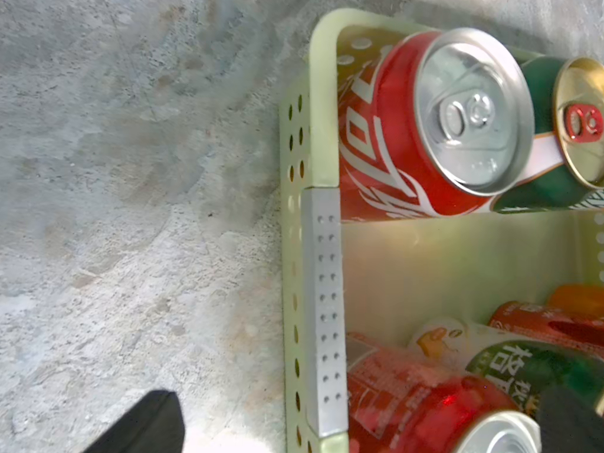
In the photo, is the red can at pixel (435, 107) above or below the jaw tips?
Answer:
above
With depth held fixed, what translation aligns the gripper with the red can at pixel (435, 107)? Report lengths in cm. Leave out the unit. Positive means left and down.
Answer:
[-2.5, -5.1]
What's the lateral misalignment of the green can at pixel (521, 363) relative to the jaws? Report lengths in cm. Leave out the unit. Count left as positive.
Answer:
-7.1
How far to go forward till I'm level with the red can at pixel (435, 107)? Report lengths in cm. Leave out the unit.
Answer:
6.3
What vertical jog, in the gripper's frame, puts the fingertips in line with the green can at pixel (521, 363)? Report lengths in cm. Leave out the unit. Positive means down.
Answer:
5.6
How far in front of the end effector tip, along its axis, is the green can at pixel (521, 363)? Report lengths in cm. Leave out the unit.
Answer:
6.0
